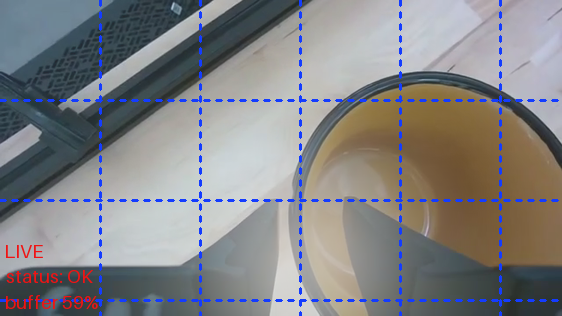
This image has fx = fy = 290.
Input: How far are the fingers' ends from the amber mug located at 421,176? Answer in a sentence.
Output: From the end effector fingertips to the amber mug located at 421,176 it is 10.0 centimeters.
